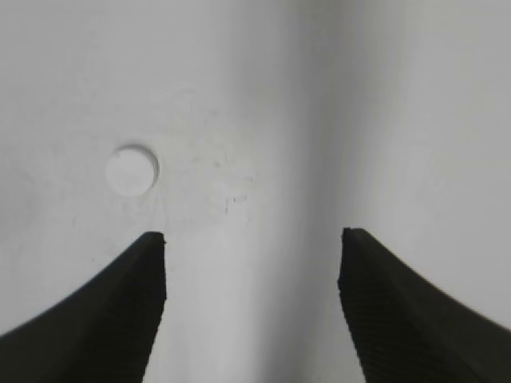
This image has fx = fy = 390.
The physical width of the cap comes out to forty-three millimetres.
The distance from the camera to the cap is three hundred sixteen millimetres.
